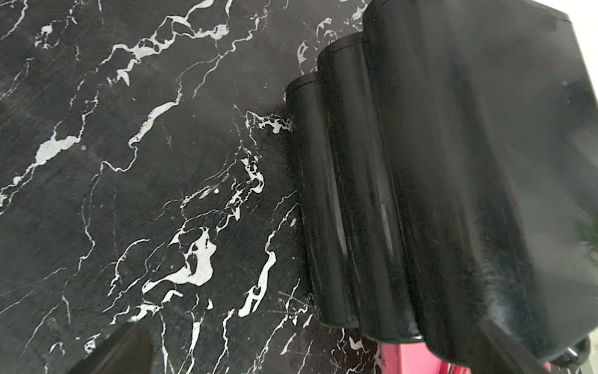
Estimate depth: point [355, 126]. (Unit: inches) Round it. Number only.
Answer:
9
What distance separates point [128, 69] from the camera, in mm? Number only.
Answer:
265
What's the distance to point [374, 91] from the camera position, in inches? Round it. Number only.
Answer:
8
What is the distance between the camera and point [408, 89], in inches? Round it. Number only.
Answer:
7
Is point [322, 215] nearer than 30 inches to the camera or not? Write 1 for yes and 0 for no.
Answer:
1
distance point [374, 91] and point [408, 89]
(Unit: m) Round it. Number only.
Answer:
0.03
